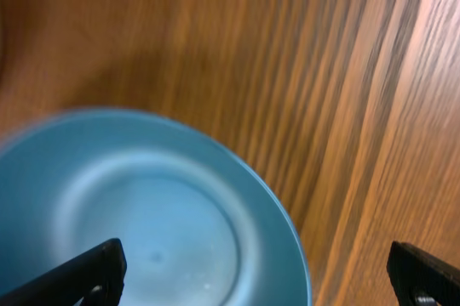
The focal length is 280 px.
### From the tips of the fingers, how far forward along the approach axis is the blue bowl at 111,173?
approximately 3.2 inches

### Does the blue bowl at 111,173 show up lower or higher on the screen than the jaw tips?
higher

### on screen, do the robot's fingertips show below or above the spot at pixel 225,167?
below

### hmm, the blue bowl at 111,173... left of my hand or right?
left

